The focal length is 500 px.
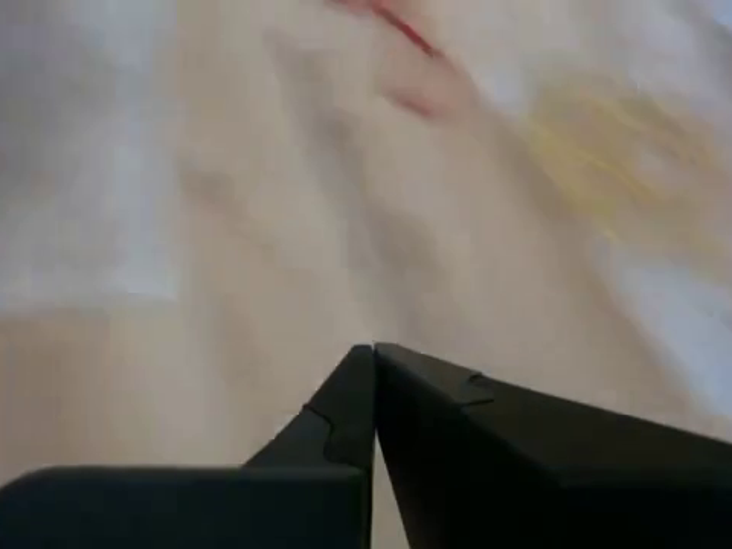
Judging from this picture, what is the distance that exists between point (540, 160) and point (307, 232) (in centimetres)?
10.2

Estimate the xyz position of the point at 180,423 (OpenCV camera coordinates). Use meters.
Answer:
(-0.070, 0.056, 0.180)

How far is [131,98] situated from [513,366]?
20.2 cm

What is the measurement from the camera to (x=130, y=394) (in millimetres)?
183

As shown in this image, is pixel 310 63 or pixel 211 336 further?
pixel 310 63

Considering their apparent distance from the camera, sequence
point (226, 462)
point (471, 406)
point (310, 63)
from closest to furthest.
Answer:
point (471, 406), point (226, 462), point (310, 63)

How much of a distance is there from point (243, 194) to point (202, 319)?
2.18 inches

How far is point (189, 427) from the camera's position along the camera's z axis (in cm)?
18.0

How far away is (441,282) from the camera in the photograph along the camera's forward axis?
197 mm

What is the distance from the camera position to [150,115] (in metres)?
0.22

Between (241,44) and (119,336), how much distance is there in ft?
0.47

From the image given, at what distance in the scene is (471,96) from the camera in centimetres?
22.0

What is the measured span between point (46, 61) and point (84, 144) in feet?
0.17

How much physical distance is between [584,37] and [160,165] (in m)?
0.20

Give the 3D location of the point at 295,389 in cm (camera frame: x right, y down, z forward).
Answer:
(-2.7, 4.4, 18.5)

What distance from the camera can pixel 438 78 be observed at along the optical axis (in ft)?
0.73

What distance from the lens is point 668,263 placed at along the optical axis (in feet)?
0.66

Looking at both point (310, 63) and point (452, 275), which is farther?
point (310, 63)

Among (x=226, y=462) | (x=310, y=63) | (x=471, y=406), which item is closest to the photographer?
(x=471, y=406)

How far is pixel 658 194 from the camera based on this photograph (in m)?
0.21

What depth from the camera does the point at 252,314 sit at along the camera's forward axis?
0.19 meters

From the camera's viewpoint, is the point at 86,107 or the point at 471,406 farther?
the point at 86,107

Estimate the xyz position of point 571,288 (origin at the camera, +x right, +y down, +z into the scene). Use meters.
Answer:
(0.079, 0.006, 0.197)
